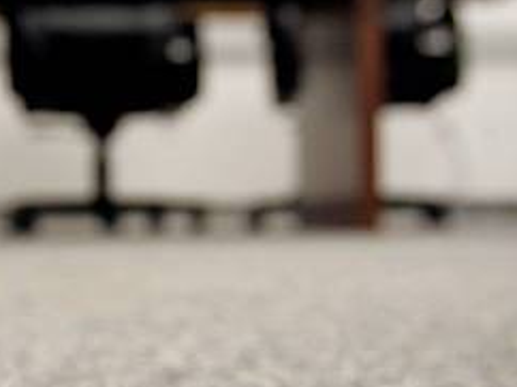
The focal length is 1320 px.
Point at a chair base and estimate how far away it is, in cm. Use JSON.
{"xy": [347, 212], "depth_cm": 362.7}
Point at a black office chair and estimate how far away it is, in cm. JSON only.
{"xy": [404, 71], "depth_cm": 349.1}
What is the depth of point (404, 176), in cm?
456.2
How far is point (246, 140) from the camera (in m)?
4.429
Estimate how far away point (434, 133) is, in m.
4.544
